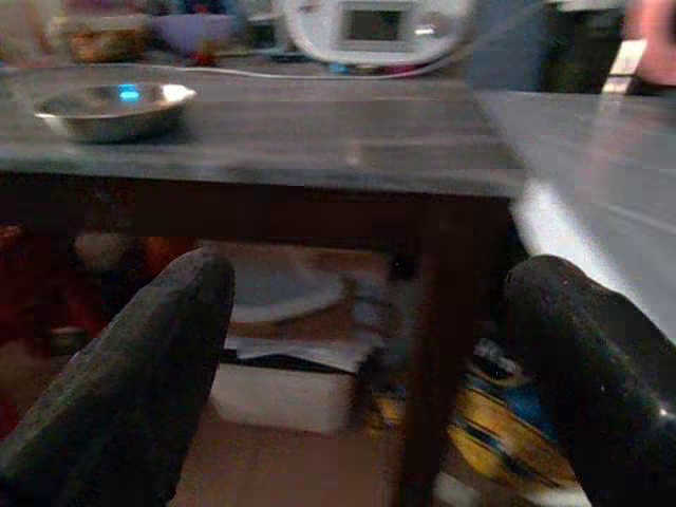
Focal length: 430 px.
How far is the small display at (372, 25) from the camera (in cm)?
65.3
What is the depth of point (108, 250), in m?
0.967
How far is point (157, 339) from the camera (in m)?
0.066
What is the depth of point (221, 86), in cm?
57.6
